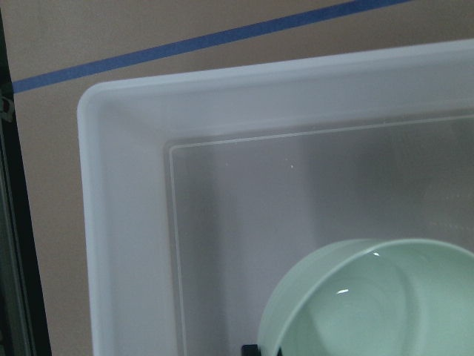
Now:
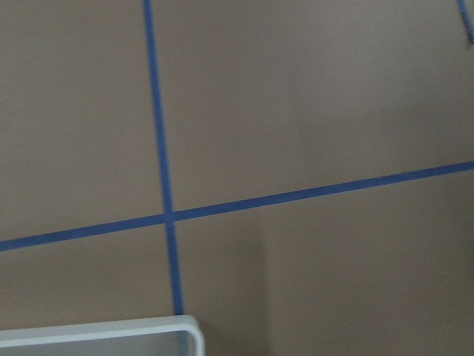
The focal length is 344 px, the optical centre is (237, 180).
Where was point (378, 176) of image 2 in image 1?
out of view
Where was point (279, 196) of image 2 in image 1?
out of view
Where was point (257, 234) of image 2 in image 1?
out of view
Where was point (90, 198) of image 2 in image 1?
out of view
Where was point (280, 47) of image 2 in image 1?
out of view
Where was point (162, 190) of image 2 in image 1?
out of view
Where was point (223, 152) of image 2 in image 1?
out of view
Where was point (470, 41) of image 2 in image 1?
out of view
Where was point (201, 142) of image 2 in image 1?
out of view
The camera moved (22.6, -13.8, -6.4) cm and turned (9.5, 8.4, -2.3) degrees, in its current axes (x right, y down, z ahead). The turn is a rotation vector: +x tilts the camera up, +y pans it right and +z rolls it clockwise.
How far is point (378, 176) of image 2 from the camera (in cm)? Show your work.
Match in image 1: out of view, so can't triangulate
Estimated depth ≈ 38.5 cm
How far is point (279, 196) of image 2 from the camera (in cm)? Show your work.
Match in image 1: out of view, so can't triangulate
Estimated depth ≈ 37.4 cm
